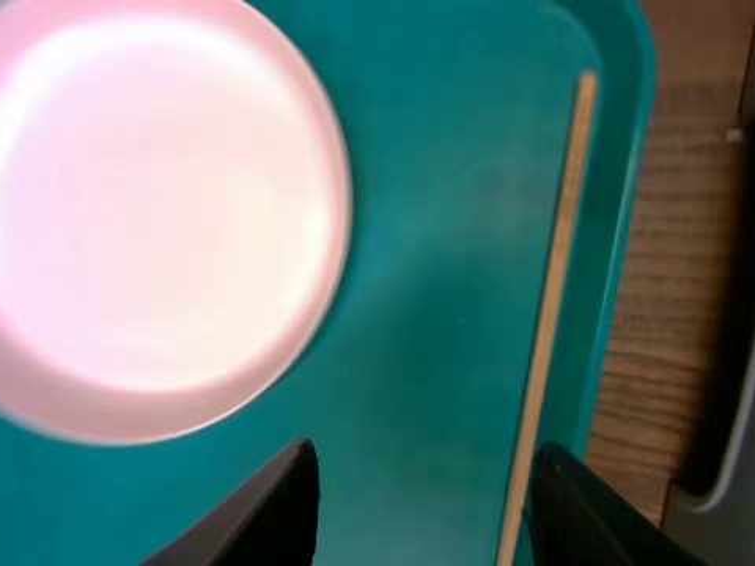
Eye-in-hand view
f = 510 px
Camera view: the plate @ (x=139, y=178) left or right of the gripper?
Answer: left
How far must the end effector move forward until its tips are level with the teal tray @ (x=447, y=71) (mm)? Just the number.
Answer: 155
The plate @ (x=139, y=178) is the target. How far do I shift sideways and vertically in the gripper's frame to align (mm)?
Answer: left 120, up 22
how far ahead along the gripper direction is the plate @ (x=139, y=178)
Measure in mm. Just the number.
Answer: 139
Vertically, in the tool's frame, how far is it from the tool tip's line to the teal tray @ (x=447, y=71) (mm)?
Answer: up 63
